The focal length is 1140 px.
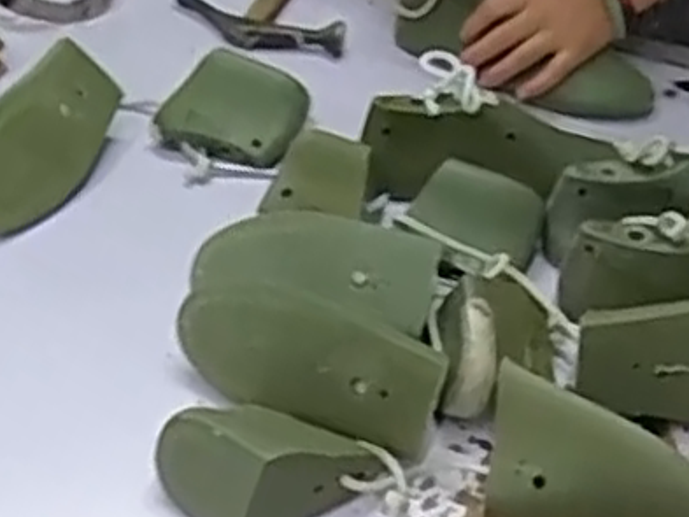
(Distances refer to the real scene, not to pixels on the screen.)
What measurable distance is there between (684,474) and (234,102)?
17.08 inches

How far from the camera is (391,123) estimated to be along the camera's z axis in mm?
817

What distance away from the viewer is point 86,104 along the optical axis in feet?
2.768

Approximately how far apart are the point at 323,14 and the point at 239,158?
26.1cm

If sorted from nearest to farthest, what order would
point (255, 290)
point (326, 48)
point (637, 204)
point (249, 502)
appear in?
point (249, 502), point (255, 290), point (637, 204), point (326, 48)

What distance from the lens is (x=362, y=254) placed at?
2.299ft

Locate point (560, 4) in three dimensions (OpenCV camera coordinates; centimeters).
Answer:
(17.1, -20.2, 90.0)

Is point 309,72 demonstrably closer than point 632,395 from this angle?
No

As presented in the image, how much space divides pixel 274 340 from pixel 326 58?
15.53 inches

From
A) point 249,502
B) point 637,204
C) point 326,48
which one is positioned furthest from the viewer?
point 326,48

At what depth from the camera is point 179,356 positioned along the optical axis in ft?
2.329

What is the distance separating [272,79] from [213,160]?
7.6 centimetres

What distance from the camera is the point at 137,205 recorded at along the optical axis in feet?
2.669

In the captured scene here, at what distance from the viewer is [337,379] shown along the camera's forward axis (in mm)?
648

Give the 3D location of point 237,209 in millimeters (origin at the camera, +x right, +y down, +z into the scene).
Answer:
(-78, -36, 838)

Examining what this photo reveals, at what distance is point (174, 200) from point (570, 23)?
34.7cm

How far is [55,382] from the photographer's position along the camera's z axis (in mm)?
682

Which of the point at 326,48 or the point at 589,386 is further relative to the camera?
the point at 326,48

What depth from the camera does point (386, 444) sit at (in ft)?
2.133

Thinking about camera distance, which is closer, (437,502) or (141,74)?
(437,502)

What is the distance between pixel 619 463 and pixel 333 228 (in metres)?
0.222

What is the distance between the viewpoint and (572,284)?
0.747 metres

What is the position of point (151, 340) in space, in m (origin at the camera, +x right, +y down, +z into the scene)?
(-0.121, 0.051, 0.721)
